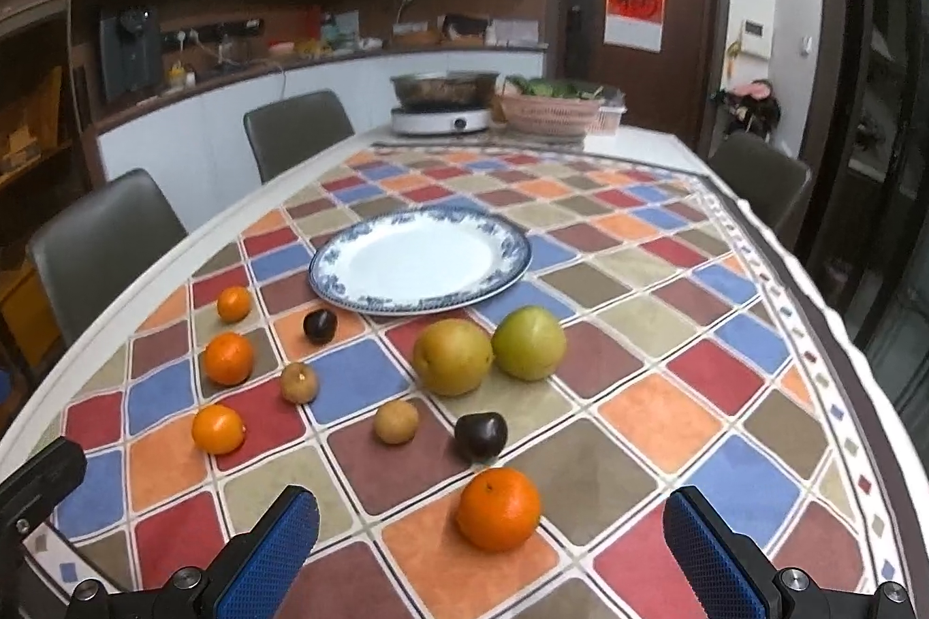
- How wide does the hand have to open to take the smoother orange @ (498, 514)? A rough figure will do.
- 0.04 m
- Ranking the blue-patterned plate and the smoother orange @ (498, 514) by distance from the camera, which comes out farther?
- The blue-patterned plate
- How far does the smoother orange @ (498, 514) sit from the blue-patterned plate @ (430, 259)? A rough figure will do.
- 0.29 m
